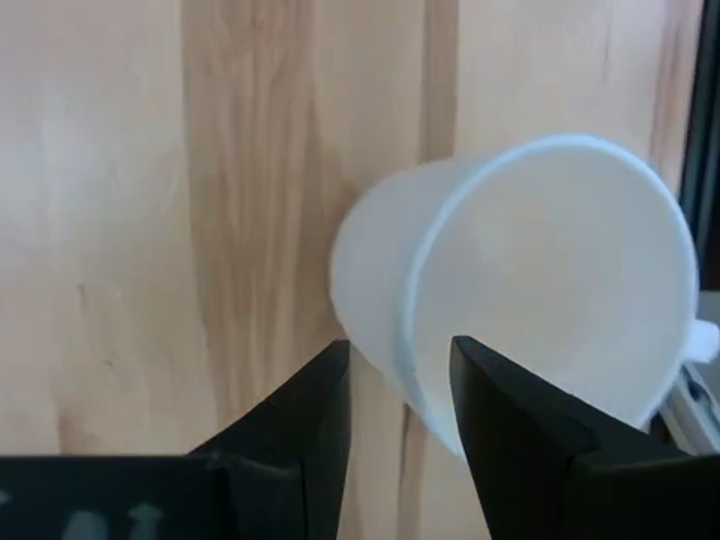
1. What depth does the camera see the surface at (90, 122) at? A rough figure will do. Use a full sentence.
Seen from the camera, the surface at (90, 122) lies at a depth of 163 millimeters.
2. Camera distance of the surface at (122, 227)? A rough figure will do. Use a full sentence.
Relative to the camera, the surface at (122, 227) sits at a depth of 170 millimeters.
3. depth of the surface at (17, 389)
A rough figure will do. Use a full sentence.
From where the picture was taken, the surface at (17, 389) is about 165 millimeters away.
